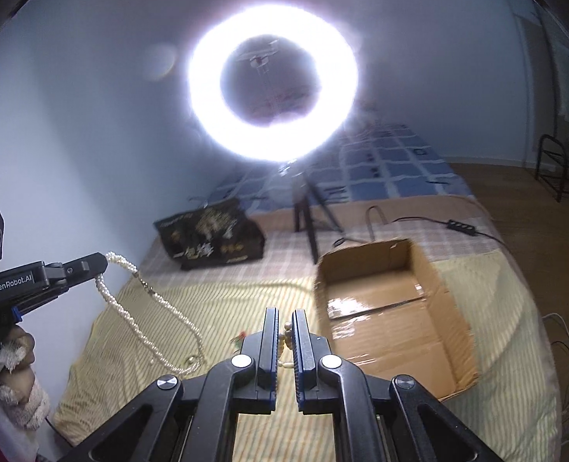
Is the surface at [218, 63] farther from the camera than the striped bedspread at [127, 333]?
No.
